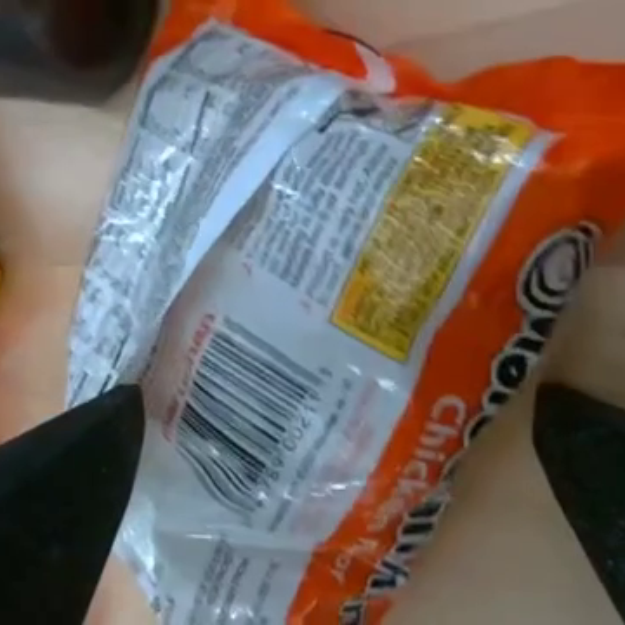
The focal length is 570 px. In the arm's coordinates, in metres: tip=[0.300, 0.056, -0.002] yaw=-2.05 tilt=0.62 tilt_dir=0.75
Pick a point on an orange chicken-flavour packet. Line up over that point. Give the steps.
Orange chicken-flavour packet: pixel (349, 296)
Spot straight below the gripper: (354, 405)
Offset right in the picture ≈ 0.006 m
Offset up in the picture ≈ 0.023 m
Picture right, in the arm's axes = (cos(yaw), sin(yaw)) = (cos(-2.05), sin(-2.05)) = (-0.461, -0.887)
Picture up, in the arm's axes = (-sin(yaw), cos(yaw)) = (0.887, -0.461)
Move = offset right × picture right + offset up × picture up = 0.006 × (-0.461, -0.887) + 0.023 × (0.887, -0.461) = (0.018, -0.016) m
New position = tip + move = (0.300, 0.056) + (0.018, -0.016) = (0.318, 0.040) m
Length of the move = √(0.018² + (-0.016)²) = 0.024 m
Already lined up (within 0.02 m)? 0.024 ≥ 0.02, so no
